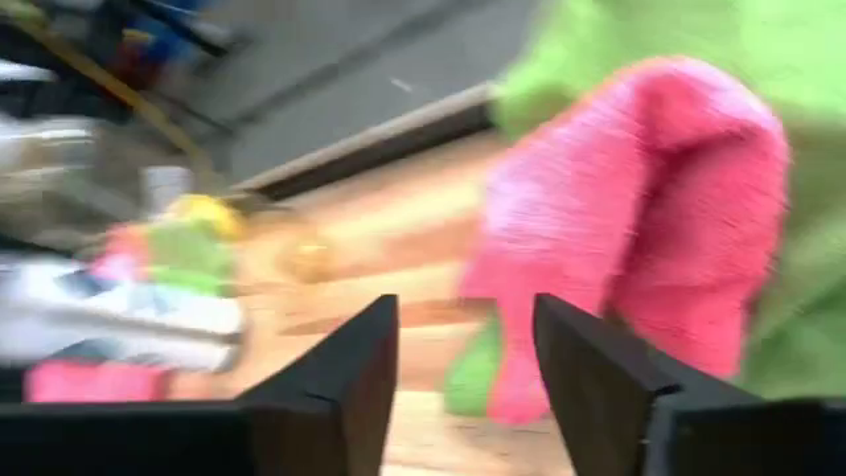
> Robot self-check: advance 10 inches in gripper direction; still short of the green towel at (771, 40)?
No.
> how far in front of the tool tip is the pink towel at (632, 213), along the approach
(Unit: inches) Roughly is fine.
Along the gripper's pointing direction, the pink towel at (632, 213) lies ahead of the fingertips by 3 inches.
> State the lateral offset of the pink towel at (632, 213) with respect to the gripper tips. (Unit: inches) Roughly is fine.
The side-to-side move that centers the gripper on the pink towel at (632, 213) is 3 inches right.
> how much left or right till im lined up with the green towel at (771, 40)
(Unit: inches) Roughly is fine.
To line the gripper up with the green towel at (771, 40), it needs to move 6 inches right.
